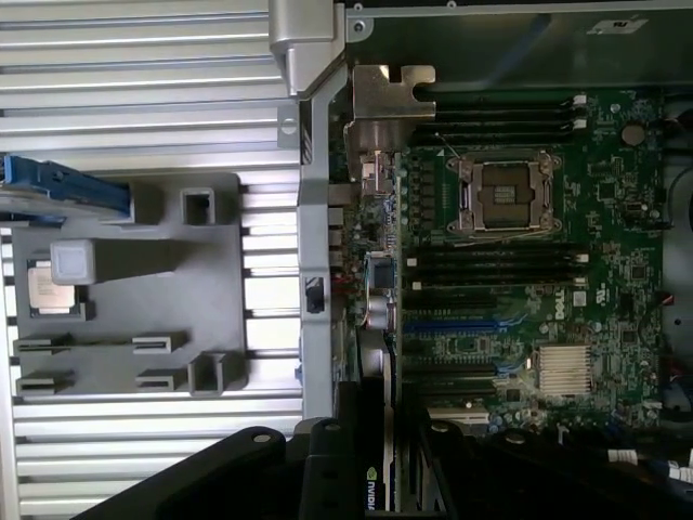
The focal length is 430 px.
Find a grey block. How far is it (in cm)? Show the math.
Position in the image: (147, 343)
Edges: (135, 345), (186, 341)
Apparent span = √((186 - 135)² + (345 - 341)²) = 51 px
Real span ≈ 4.4 cm
Distance from the camera = focal length × real span / apparent span = 430 × 4.4 / 51 = 37.1 cm
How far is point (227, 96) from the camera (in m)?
0.397
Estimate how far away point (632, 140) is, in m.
0.370
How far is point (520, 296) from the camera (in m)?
0.383
